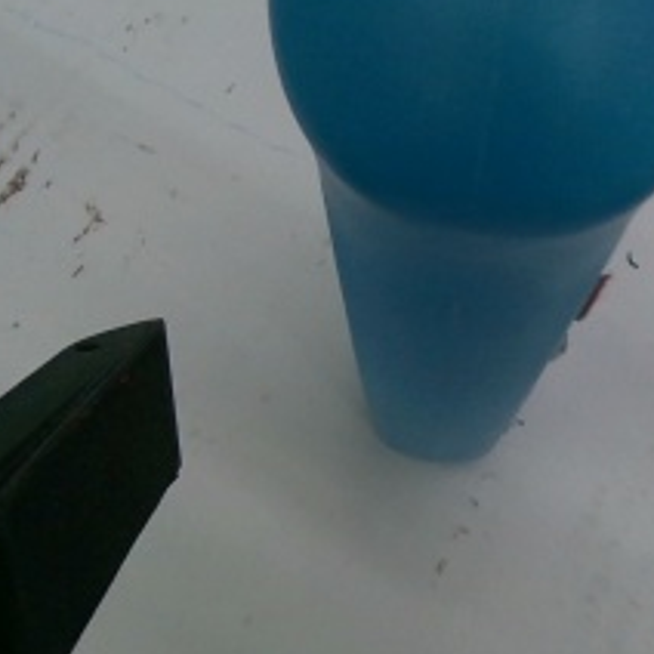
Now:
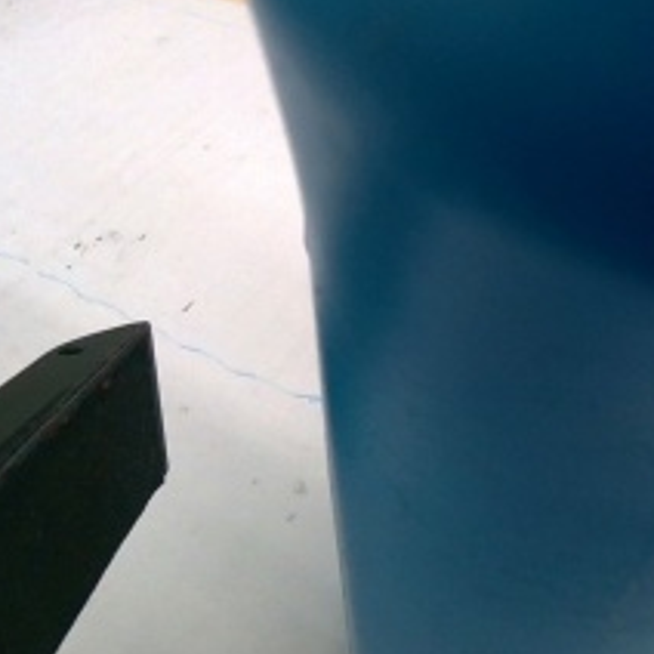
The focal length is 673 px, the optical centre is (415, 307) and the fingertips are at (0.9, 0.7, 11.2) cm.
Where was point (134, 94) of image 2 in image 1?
out of view
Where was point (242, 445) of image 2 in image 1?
[281, 207]
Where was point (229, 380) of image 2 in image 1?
[270, 156]
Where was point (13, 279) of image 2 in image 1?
[80, 59]
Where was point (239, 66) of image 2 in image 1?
out of view
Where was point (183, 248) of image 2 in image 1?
[221, 32]
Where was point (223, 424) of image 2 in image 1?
[267, 191]
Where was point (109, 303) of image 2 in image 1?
[165, 85]
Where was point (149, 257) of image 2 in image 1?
[193, 40]
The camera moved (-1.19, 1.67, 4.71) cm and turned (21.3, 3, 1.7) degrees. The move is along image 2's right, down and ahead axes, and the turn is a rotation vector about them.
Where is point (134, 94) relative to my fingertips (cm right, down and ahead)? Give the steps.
Match in image 1: out of view, so can't triangulate
Estimated depth ~ 30.8 cm
Right of the camera = (x - centre x) * depth / focal length = (134 - 415) * 30.8 / 673 = -12.9 cm
Down from the camera = (y - centre y) * depth / focal length = (94 - 307) * 30.8 / 673 = -9.7 cm
From the fingertips = (right, down, depth) - fingertips = (-12.9, -9.7, 30.8) - (0.9, 0.7, 11.2) = (-13.8, -10.4, 19.6) cm
Is that point where the fingertips would close? no
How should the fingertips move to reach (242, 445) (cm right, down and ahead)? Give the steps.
Match in image 1: (281, 207)
Lens distortion: small, but there's too little parallax to triangulate reliably
Estimated depth ~ 18.7 cm
Right of the camera = (x - centre x) * depth / focal length = (242 - 415) * 18.7 / 673 = -4.8 cm
Down from the camera = (y - centre y) * depth / focal length = (445 - 307) * 18.7 / 673 = 3.8 cm
From the fingertips = (right, down, depth) - fingertips = (-4.8, 3.8, 18.7) - (0.9, 0.7, 11.2) = (-5.7, 3.1, 7.5) cm
Is that point where the fingertips would close? no
